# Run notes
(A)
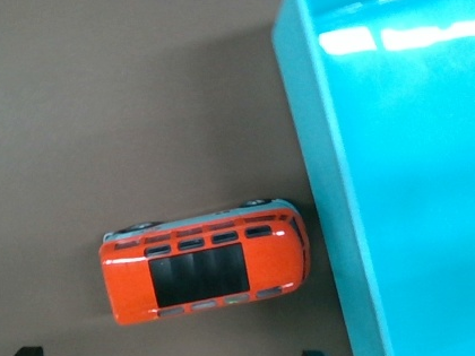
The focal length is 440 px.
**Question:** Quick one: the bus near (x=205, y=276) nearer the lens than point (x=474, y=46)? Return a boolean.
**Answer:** True

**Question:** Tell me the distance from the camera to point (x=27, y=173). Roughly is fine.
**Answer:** About 27 centimeters.

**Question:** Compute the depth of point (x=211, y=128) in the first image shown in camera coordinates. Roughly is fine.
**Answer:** About 28 centimeters.

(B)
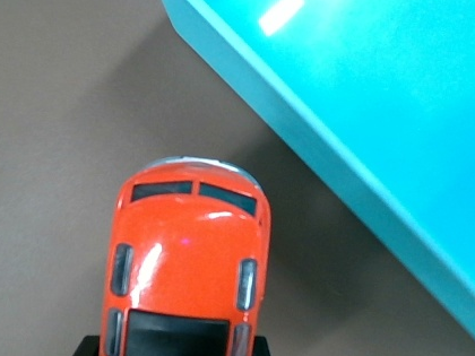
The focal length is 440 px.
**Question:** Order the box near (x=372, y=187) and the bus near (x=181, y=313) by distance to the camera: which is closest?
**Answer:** The bus.

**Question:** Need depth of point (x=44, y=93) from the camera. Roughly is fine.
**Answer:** About 24 centimeters.

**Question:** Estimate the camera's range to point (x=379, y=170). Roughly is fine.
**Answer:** About 26 centimeters.

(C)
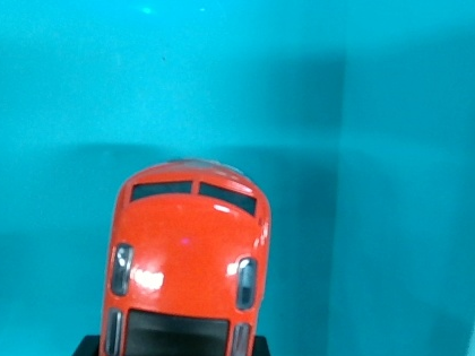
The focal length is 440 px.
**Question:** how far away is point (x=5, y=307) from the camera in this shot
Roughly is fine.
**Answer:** About 22 centimeters.

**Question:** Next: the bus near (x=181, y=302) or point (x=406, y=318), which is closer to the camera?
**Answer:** The bus near (x=181, y=302).

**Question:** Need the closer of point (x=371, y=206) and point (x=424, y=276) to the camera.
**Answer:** Point (x=424, y=276).

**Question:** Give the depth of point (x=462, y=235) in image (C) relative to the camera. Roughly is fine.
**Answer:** About 14 centimeters.

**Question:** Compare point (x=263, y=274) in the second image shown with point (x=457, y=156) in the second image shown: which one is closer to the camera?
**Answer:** Point (x=263, y=274) in the second image shown.

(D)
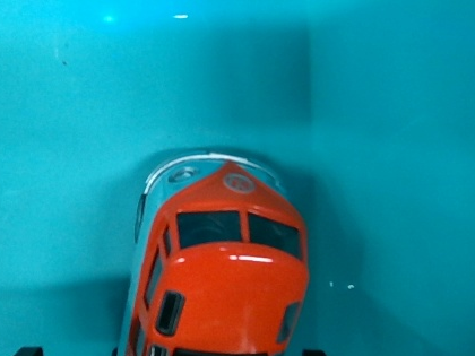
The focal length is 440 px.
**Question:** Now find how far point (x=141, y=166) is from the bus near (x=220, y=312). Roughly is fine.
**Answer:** About 6 centimeters.

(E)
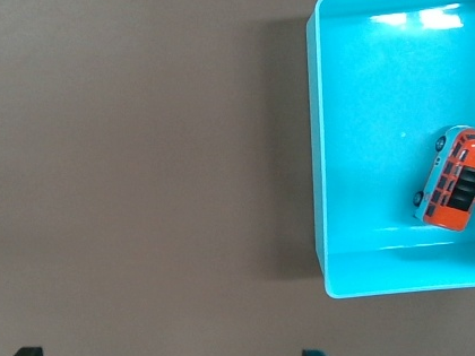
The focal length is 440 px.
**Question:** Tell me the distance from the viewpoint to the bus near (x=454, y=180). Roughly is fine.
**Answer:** About 52 centimeters.

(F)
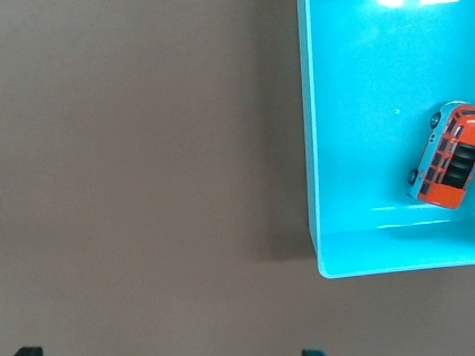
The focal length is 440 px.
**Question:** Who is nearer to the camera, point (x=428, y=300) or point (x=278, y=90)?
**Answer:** Point (x=278, y=90).

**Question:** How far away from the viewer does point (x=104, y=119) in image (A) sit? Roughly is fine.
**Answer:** About 27 centimeters.

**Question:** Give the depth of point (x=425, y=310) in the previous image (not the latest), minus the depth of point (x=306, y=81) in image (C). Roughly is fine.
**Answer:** 41 centimeters.

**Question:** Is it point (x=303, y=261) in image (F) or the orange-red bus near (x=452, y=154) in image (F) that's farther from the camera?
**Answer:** Point (x=303, y=261) in image (F).

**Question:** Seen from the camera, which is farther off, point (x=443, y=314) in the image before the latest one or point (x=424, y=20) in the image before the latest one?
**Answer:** Point (x=443, y=314) in the image before the latest one.

